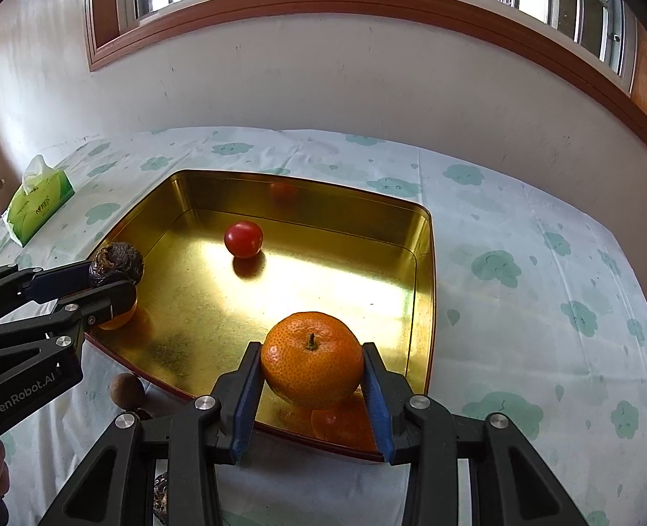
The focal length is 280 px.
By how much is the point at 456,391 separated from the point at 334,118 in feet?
1.711

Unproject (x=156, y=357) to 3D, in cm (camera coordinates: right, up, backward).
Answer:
(-11.5, -6.4, -15.8)

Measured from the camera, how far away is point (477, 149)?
0.460m

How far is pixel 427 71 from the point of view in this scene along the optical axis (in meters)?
0.391

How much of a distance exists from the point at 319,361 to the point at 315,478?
0.085m

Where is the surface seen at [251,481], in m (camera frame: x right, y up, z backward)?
(-0.038, -0.118, -0.113)

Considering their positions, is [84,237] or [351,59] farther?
[351,59]

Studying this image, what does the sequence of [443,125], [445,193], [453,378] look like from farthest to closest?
[443,125], [445,193], [453,378]

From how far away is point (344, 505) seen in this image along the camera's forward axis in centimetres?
10.6

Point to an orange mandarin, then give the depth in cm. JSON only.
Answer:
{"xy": [313, 361], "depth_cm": 9.3}

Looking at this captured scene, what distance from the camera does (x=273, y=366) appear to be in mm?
96

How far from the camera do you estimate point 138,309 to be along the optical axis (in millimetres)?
183

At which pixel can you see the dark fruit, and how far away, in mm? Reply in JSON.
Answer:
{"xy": [117, 264], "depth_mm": 130}

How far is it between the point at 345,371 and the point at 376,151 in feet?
1.151

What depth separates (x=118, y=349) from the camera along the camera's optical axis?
0.515 feet

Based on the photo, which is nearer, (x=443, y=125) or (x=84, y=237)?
(x=84, y=237)

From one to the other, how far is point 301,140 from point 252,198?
196mm

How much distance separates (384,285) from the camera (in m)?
0.212

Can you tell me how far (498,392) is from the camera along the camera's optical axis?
0.150 metres
